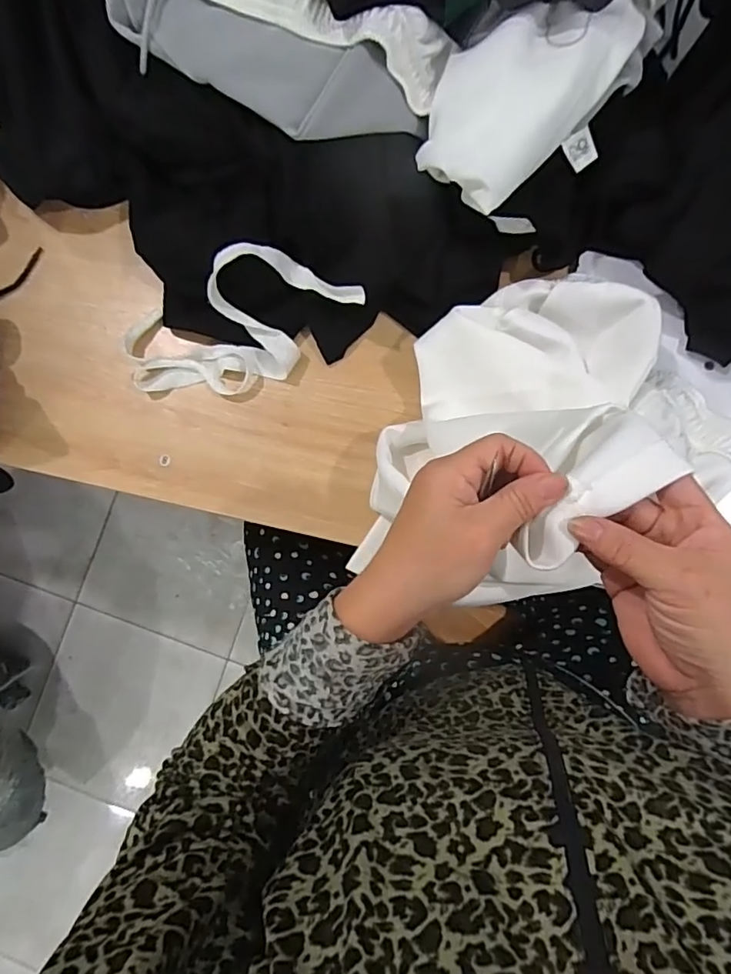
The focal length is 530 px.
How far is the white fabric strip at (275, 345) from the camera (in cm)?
49.0
